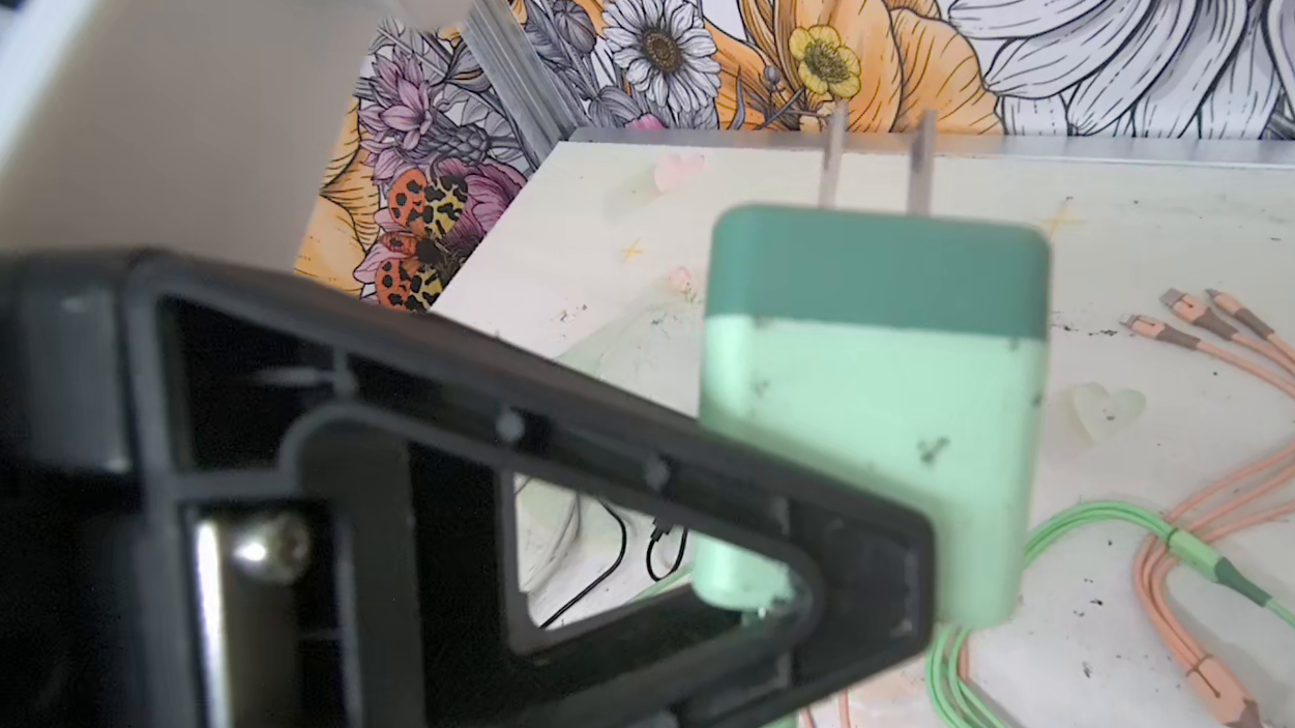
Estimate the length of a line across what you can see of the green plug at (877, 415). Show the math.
Actual size ≈ 3.9 cm
Edges: (700, 399), (1040, 430)
Apparent size = √((1040 − 700)² + (430 − 399)²) = 341 px
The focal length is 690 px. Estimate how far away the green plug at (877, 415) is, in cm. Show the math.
Depth = focal length × actual size / apparent size = 690 × 3.9 / 341 = 7.9 cm
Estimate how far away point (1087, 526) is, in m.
0.337
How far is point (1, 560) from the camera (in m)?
0.057
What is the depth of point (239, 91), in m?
0.091
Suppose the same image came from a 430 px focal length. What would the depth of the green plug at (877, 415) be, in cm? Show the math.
Depth = focal length × actual size / apparent size = 430 × 3.9 / 341 = 4.9 cm
